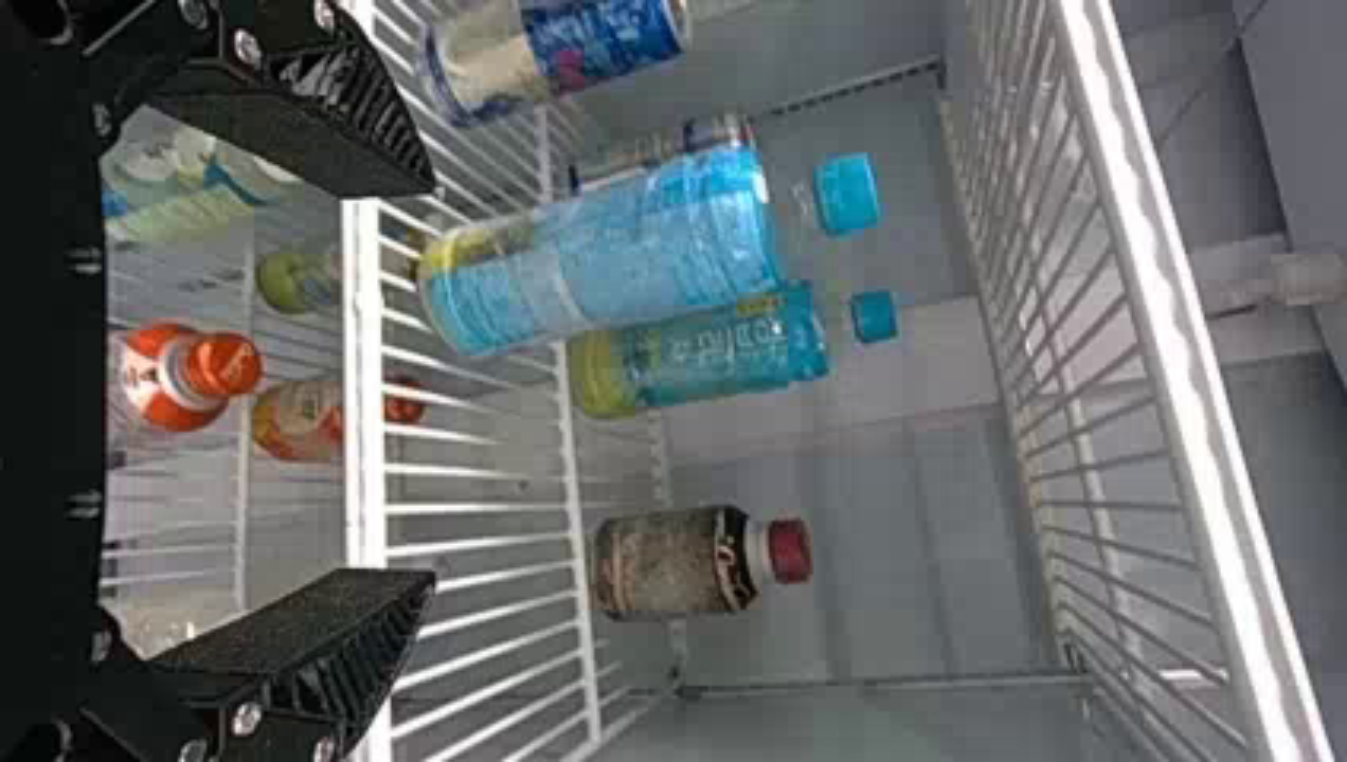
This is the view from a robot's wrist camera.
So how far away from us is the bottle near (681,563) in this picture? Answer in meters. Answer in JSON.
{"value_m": 0.401}
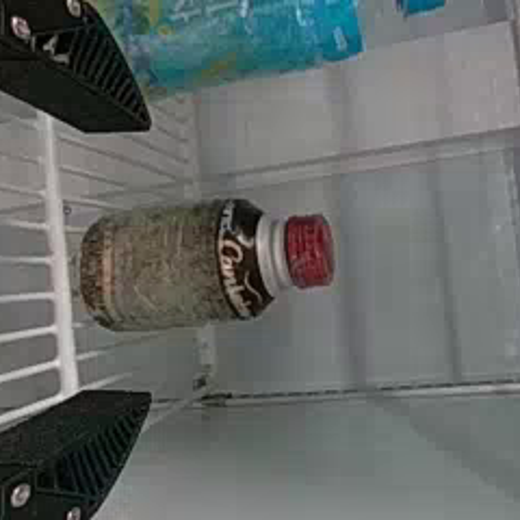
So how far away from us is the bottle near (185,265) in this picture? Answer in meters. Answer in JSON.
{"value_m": 0.229}
